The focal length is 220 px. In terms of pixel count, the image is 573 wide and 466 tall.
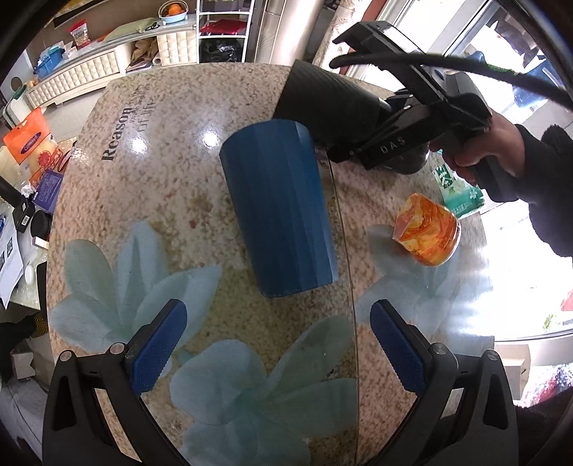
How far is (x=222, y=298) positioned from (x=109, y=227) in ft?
0.421

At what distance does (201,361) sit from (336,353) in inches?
4.58

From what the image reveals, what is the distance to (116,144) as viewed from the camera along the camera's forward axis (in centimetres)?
18.0

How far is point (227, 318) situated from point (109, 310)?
111 mm

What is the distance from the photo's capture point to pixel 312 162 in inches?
5.64

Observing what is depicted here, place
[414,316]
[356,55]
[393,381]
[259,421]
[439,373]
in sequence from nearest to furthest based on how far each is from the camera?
[439,373] → [356,55] → [259,421] → [393,381] → [414,316]

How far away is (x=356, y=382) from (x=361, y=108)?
0.256 metres

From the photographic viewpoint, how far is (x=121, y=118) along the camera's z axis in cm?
18.9

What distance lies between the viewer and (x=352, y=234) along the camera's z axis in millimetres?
207

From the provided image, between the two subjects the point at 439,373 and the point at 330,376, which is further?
the point at 330,376

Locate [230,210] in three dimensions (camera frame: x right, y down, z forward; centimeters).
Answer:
(-4.5, -2.4, 18.8)

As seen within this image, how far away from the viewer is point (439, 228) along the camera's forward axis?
16.2cm

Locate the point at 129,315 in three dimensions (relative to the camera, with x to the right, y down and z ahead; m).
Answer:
(-0.129, 0.065, 0.146)

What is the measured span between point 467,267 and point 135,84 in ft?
1.834

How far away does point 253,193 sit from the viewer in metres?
0.134

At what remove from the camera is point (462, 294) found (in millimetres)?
224

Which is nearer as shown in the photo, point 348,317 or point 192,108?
point 348,317

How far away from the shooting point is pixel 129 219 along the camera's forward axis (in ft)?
0.545

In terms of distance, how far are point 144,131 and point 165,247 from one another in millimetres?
142

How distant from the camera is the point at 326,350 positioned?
0.173 meters

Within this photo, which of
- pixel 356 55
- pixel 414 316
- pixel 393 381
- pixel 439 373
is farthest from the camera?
pixel 414 316

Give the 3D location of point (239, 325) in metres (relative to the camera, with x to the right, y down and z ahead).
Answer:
(-0.034, 0.070, 0.165)
